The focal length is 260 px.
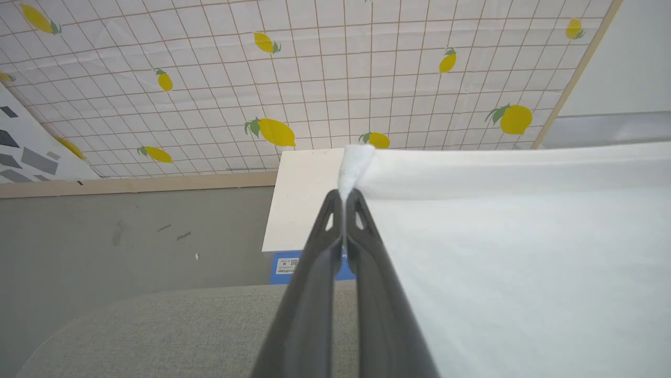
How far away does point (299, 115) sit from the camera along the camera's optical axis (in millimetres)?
613

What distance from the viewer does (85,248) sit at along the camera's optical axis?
2.360 feet

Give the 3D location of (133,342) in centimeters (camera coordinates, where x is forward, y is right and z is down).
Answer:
(22.5, -18.0, 14.8)

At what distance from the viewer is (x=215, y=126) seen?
2.087 feet

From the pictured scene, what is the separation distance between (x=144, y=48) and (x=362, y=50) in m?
0.424

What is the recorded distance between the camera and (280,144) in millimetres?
677

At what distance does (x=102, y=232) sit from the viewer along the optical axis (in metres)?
0.750

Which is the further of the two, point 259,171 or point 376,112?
point 259,171

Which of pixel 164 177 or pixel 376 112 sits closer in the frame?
pixel 376 112

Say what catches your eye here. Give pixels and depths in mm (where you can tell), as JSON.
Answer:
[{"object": "white cloth", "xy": [504, 246]}, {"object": "lemon-patterned tiled wall", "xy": [336, 73], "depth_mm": 538}]

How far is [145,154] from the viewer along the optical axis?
2.300 feet

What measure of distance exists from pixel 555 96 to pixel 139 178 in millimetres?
1132

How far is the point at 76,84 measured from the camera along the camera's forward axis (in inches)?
21.32

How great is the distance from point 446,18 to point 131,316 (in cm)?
62.8

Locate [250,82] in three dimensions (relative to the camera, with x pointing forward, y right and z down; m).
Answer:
(0.551, -0.175, -0.208)

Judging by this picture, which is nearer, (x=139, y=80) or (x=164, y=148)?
(x=139, y=80)

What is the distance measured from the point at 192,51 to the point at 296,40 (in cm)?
20.7

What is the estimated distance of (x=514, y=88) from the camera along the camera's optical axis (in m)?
0.561
